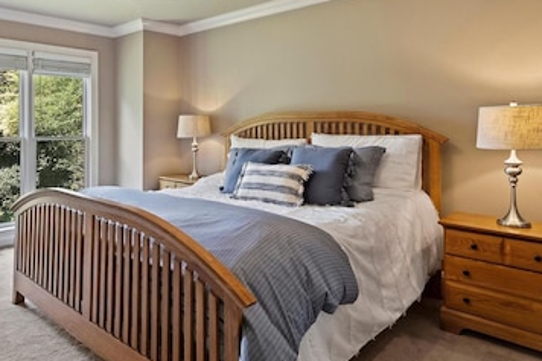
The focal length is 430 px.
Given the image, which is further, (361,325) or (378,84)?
(378,84)

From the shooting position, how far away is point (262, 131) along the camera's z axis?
4.27m

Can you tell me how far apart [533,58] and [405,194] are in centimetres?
120

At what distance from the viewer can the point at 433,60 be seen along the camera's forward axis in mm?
3420

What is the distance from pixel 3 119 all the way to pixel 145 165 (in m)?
1.61

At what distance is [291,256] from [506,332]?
5.14ft

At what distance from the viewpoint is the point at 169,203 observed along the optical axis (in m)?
2.62

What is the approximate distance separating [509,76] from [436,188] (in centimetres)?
90

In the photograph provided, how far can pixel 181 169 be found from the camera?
17.1 ft

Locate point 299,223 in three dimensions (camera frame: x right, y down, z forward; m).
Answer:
(0.12, 0.20, 2.20)

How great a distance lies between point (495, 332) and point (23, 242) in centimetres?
307

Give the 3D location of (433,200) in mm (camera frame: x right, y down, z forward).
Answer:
(1156, 124, 3393)

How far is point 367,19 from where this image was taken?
3.67 m

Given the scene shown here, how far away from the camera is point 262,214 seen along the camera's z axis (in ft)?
7.52

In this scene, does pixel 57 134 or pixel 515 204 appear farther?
pixel 57 134

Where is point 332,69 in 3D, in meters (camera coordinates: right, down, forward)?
(0.54, -1.02, 3.91)

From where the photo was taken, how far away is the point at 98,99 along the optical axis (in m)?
4.87

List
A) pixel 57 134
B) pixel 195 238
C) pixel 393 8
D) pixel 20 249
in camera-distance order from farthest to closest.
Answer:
pixel 57 134 > pixel 393 8 > pixel 20 249 > pixel 195 238

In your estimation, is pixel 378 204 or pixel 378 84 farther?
pixel 378 84

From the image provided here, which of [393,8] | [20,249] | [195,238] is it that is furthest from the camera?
[393,8]

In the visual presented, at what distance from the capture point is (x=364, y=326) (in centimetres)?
228

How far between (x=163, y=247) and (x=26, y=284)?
5.40 feet

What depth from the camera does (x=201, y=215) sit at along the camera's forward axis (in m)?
2.25
